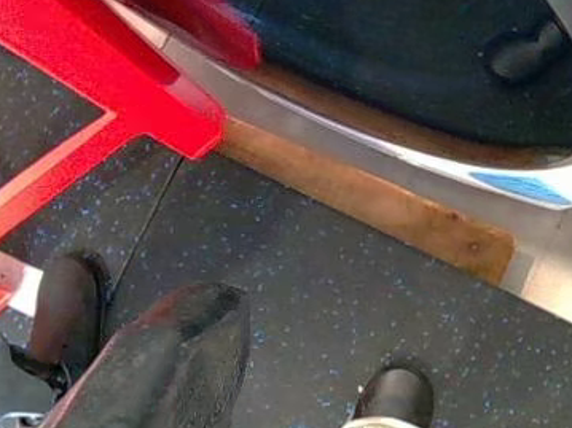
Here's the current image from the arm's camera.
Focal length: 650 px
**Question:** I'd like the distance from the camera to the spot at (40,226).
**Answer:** 717 millimeters

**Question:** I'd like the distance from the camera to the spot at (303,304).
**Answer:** 653 millimeters

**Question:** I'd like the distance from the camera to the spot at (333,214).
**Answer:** 659 millimeters

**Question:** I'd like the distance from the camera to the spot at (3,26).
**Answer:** 438 millimeters

